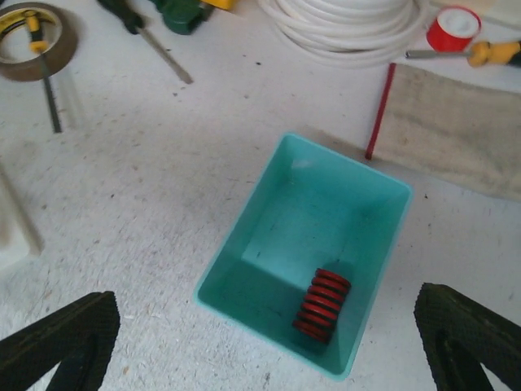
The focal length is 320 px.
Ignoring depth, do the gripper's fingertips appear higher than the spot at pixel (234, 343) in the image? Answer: yes
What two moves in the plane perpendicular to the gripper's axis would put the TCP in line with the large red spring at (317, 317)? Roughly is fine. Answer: 0.04m to the right, 0.12m down
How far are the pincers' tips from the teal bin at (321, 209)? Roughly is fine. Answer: 0.21m
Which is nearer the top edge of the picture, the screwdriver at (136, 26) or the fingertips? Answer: the screwdriver at (136, 26)
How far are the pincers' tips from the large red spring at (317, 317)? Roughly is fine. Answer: 0.16m
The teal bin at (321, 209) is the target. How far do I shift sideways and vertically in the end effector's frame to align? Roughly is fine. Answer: 0.05m to the right, 0.07m down
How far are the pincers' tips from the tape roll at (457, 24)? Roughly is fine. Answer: 0.42m
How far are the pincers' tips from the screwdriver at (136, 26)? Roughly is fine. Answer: 0.38m
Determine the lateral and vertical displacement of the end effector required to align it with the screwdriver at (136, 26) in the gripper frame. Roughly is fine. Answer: 0.15m to the left, 0.08m up
